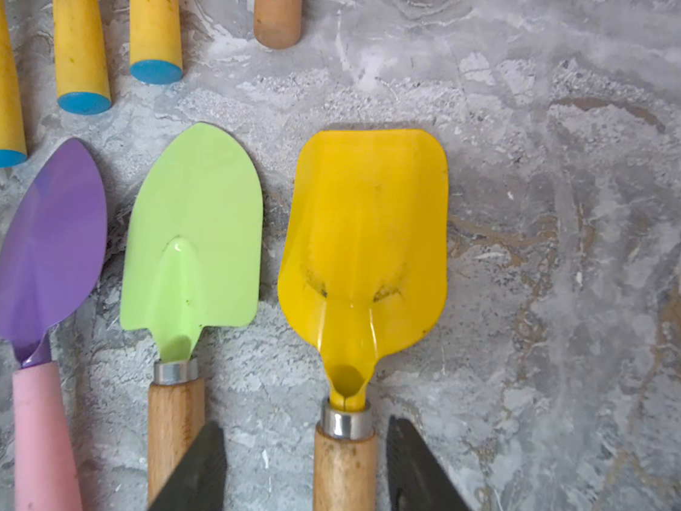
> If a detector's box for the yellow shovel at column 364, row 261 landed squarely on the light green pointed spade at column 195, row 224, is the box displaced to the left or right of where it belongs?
left
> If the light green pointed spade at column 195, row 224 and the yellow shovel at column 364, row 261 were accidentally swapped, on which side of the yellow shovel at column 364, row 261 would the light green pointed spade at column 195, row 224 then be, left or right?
right
